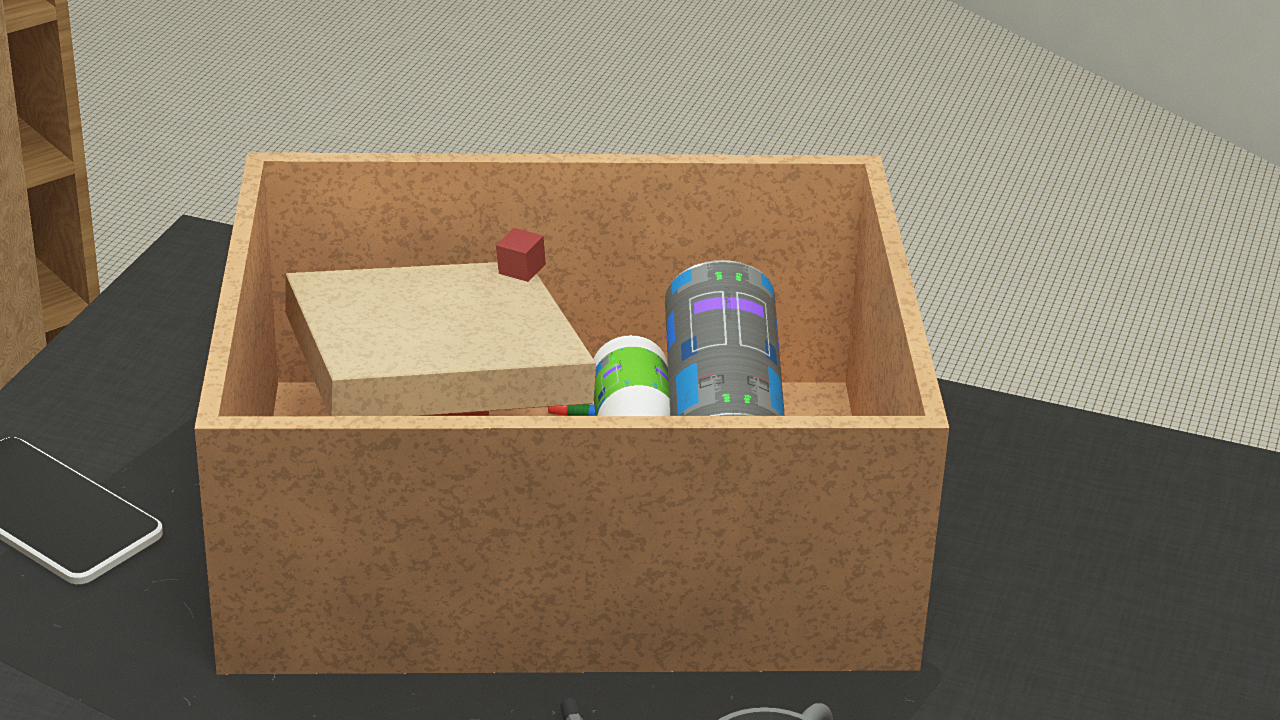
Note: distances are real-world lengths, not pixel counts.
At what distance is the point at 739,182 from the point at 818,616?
0.313m

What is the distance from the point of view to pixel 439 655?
138.0 centimetres

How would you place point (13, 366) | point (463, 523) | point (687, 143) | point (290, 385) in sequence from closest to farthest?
point (463, 523)
point (290, 385)
point (13, 366)
point (687, 143)

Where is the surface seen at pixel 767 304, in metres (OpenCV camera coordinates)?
(0.075, -0.033, 1.441)

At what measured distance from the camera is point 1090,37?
13.368 feet

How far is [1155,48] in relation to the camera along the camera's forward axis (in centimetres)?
396.7

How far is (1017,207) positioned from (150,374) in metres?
2.283

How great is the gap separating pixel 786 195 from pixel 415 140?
2.335m

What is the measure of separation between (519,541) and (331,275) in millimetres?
260

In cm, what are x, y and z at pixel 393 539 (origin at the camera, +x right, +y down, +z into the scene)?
(-13.4, 9.8, 133.3)

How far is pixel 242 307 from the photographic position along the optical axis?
1410 millimetres

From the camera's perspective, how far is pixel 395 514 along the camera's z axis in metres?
1.323

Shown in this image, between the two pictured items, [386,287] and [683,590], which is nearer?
[683,590]

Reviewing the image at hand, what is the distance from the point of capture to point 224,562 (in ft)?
4.385

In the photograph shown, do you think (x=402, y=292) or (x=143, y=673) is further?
(x=402, y=292)

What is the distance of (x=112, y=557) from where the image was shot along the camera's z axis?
145.3cm

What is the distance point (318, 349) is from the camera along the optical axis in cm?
141.2
